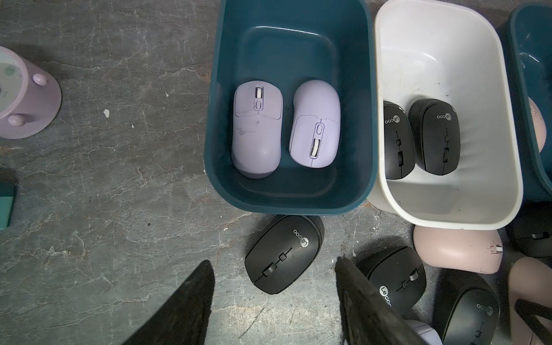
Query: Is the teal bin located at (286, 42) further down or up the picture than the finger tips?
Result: The teal bin located at (286, 42) is further up in the picture.
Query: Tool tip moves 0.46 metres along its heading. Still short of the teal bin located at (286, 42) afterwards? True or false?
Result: False
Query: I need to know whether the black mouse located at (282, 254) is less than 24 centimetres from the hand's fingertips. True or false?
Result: True
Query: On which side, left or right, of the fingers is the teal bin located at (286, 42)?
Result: The answer is right.
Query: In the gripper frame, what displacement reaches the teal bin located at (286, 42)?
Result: Move 0.015 metres right, 0.109 metres up and 0.249 metres forward.
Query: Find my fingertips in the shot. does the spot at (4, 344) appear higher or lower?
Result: The spot at (4, 344) is lower in the shot.
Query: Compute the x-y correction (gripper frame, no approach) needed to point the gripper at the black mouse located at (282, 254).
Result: You'd move 0.007 metres right and 0.080 metres down.
